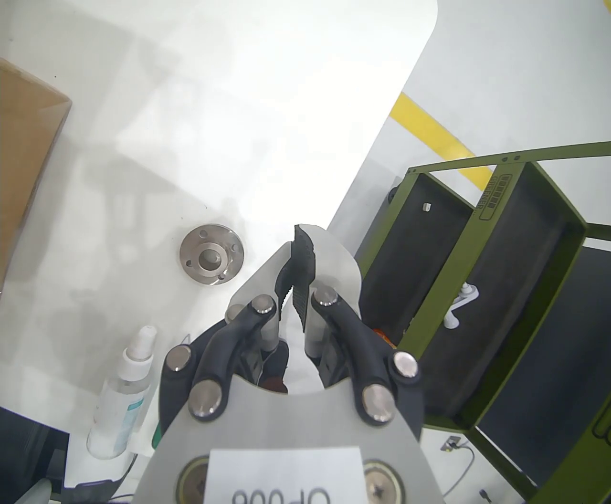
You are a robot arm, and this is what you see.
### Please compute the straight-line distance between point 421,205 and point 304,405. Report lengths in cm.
87.4cm.

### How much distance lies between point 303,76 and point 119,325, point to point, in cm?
28.1cm.

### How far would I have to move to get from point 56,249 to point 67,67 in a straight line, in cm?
14.9cm.

